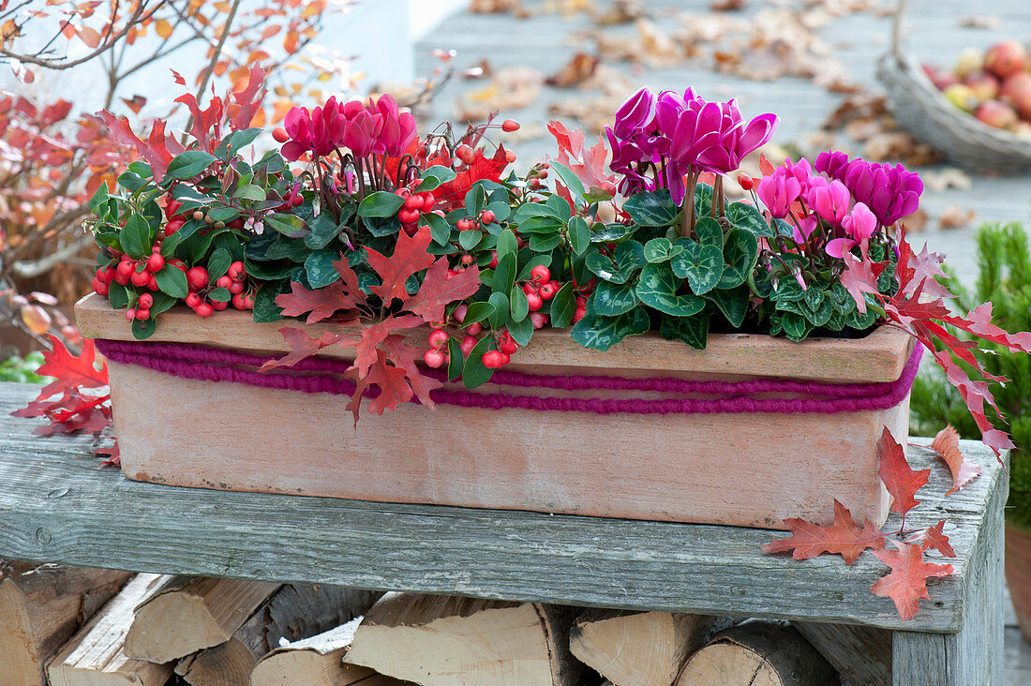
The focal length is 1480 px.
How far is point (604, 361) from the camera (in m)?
1.03
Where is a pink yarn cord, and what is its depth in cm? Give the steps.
Location: (331, 382)
Opposite edges: (102, 351), (900, 401)
Size in the image = sqrt((900 - 102)^2 + (401 - 351)^2) = 800 px
True size: about 57.0 cm
Depth = focal length * true size / size in the image = 1480 * 57.0 / 800 = 105.5 cm
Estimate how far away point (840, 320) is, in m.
0.99
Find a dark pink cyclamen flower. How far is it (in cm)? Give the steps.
Location: (885, 188)
Opposite edges: (846, 172), (918, 205)
Size in the image = sqrt((918 - 846)^2 + (205 - 172)^2) = 79 px
True size: about 5.4 cm
Depth = focal length * true size / size in the image = 1480 * 5.4 / 79 = 101.2 cm
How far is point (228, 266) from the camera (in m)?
1.06
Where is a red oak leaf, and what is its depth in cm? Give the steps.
Location: (828, 538)
Opposite edges: (762, 545), (884, 533)
Size in the image = sqrt((884 - 762)^2 + (545 - 533)^2) = 123 px
True size: about 8.4 cm
Depth = focal length * true size / size in the image = 1480 * 8.4 / 123 = 101.1 cm
